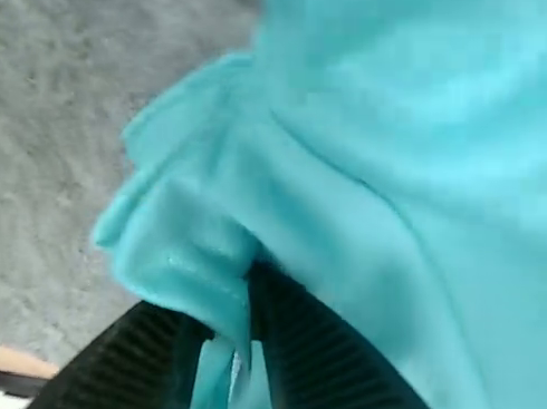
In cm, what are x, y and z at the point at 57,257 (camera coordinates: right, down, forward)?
(-5.9, 1.5, 13.8)

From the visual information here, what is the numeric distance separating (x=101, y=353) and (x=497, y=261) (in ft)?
0.283

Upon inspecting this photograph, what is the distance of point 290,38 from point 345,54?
1.0 centimetres

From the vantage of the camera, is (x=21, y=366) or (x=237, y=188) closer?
(x=237, y=188)

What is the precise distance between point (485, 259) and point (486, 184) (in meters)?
0.021

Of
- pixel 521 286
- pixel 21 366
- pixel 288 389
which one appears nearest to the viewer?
pixel 288 389

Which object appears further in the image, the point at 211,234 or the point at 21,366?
the point at 21,366

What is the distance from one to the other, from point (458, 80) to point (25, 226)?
11.0 cm

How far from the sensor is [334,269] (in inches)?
4.70

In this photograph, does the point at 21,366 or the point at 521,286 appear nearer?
the point at 521,286

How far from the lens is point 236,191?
11.0 centimetres

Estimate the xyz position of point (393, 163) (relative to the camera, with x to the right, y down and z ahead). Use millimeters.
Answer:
(24, -8, 103)

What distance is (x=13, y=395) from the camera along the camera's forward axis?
18.5 centimetres

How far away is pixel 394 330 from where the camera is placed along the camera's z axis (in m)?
0.129

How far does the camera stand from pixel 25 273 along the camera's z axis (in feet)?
0.470

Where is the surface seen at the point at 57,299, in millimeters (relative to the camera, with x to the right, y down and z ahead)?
(-64, 28, 148)

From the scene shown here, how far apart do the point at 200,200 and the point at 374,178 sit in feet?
0.125

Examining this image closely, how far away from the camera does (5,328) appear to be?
16.1cm

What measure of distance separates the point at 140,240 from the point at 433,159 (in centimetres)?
6.8

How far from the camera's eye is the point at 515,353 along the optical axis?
132 millimetres

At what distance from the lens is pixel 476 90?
9.3 centimetres

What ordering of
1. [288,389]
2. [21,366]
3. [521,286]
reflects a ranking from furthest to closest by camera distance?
[21,366] > [521,286] > [288,389]

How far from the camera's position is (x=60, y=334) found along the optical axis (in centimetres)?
15.9
